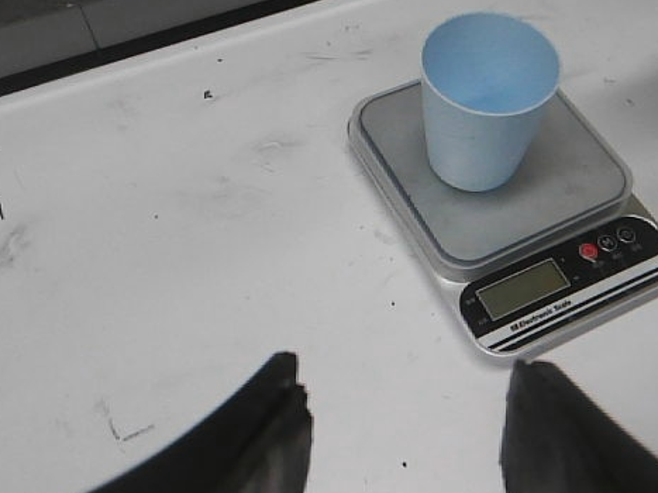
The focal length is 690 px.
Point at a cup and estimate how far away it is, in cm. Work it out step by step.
Pixel: (489, 65)
Opposite edges: (490, 13), (490, 189)
Size in pixels = 189 - 13 = 176 px
Actual size ~ 10.0 cm
Depth = focal length * actual size / size in pixels = 690 * 10.0 / 176 = 39.2 cm
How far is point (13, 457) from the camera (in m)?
0.361
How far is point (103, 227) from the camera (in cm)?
43.9
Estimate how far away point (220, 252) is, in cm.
43.4
